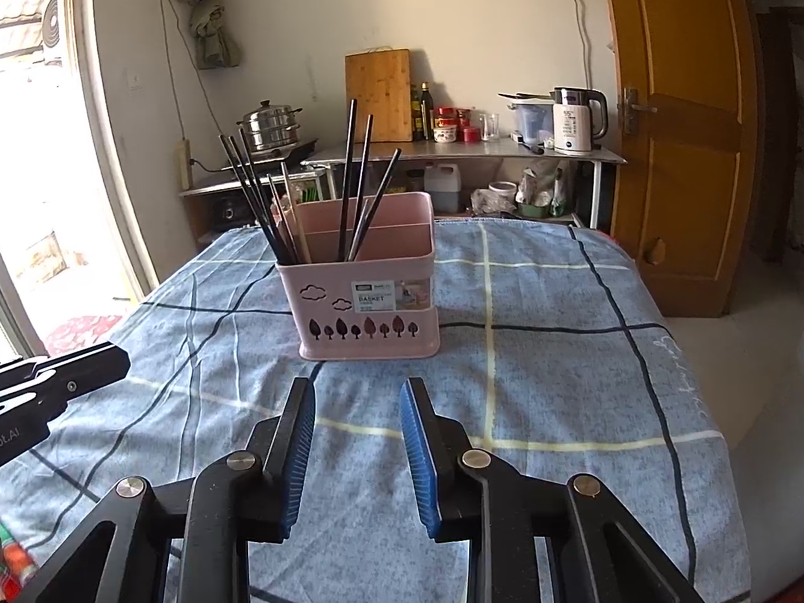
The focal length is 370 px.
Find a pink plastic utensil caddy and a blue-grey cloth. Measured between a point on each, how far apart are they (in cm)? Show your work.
Pink plastic utensil caddy: pixel (368, 306), depth ≈ 34.8 cm
Blue-grey cloth: pixel (559, 366), depth ≈ 31.0 cm
Offset in the image plane ≈ 19.0 cm
Depth offset = 34.8 - 31.0 = 3.8 cm
Distance = √(offset in the image plane² + depth offset²) = √(19.0² + 3.8²) = 19.4 cm
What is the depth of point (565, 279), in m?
0.440
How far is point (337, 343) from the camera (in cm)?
37.8
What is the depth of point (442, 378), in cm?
33.0
